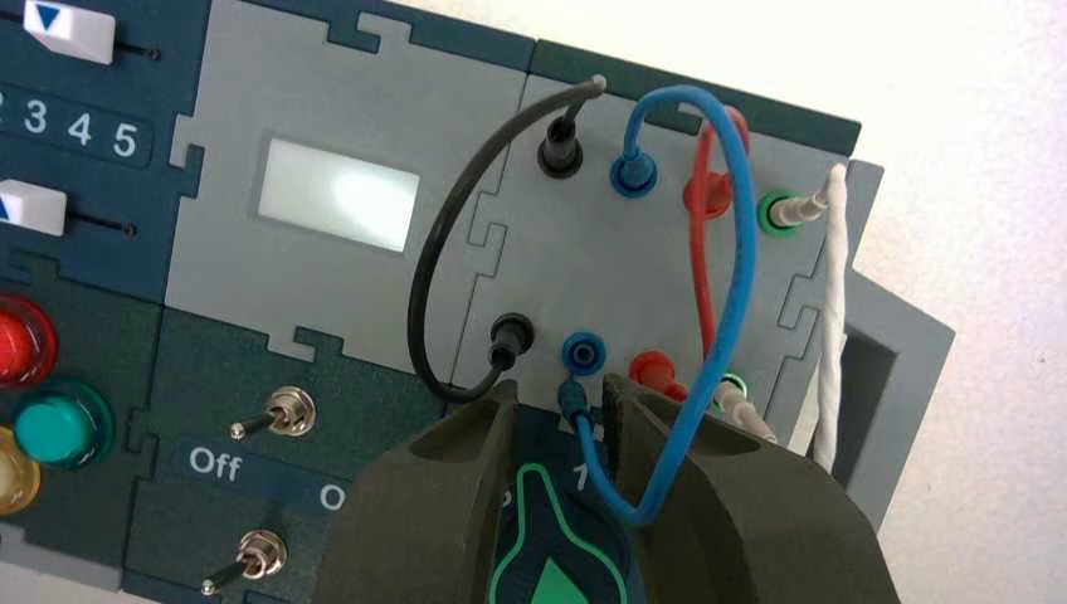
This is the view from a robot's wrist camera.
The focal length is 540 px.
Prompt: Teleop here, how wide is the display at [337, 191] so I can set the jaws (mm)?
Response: About 25 millimetres.

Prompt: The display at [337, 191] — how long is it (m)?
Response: About 0.049 metres.

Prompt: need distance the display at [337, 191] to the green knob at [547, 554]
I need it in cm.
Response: About 12.7 centimetres.

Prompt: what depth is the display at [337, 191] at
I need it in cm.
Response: About 16.6 centimetres.

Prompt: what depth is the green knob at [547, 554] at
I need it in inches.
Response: About 6.2 inches.

